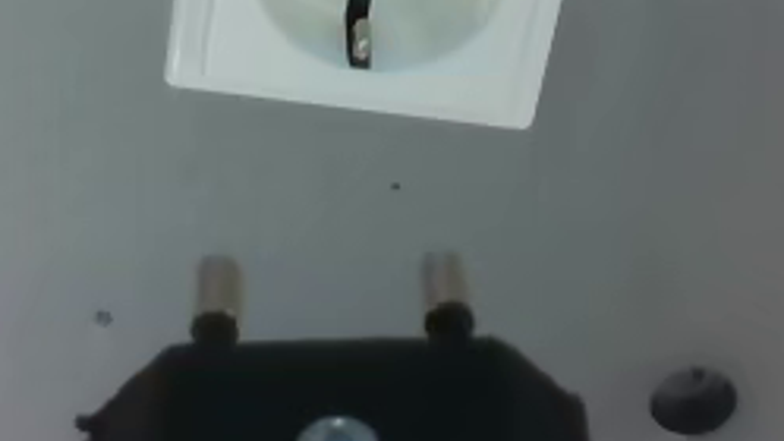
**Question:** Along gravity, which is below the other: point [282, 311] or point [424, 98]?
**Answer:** Point [282, 311].

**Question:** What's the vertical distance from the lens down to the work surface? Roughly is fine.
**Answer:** Approx. 310 millimeters.

